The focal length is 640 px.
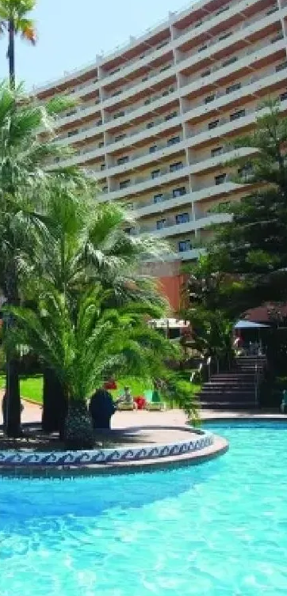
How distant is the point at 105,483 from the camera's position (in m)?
11.6

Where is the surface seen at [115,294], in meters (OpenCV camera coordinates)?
(-0.70, -0.10, 15.94)

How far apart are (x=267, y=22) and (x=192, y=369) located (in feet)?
108

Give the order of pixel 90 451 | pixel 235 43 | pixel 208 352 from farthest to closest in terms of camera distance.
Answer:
pixel 235 43, pixel 208 352, pixel 90 451

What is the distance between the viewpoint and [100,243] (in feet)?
50.4

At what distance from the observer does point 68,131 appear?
74344 mm

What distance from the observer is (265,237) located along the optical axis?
24979mm

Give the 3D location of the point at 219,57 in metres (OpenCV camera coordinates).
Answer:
(6.67, -21.25, 56.13)

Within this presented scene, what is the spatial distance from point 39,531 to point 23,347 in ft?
16.9

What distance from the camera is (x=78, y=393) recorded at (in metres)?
13.0

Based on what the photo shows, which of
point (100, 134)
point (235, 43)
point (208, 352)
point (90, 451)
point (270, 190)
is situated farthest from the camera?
point (100, 134)

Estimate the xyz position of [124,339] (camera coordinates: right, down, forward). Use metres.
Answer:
(-0.39, 0.83, 12.97)

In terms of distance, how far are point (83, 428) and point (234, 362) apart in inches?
627

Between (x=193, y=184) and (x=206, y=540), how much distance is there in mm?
50923

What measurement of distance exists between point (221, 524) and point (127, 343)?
470 cm

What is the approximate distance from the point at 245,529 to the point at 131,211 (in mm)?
10366

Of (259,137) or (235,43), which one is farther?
(235,43)

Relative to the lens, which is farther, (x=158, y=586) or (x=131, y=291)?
(x=131, y=291)

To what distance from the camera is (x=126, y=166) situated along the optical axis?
6403cm

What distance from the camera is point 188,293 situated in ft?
121

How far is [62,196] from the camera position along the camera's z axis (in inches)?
563

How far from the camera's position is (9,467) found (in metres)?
11.9

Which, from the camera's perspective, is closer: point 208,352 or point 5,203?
point 5,203
